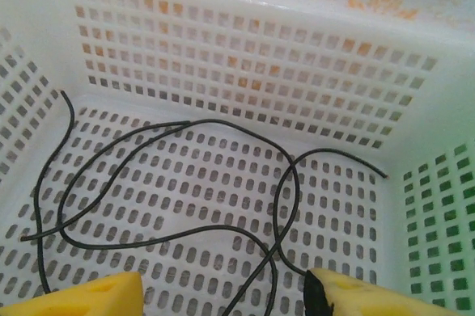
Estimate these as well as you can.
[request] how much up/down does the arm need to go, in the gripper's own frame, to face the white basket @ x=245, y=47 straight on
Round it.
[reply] 0.05 meters up
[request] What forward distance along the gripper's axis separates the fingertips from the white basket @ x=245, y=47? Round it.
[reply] about 0.17 meters
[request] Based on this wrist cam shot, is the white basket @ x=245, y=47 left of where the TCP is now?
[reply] no
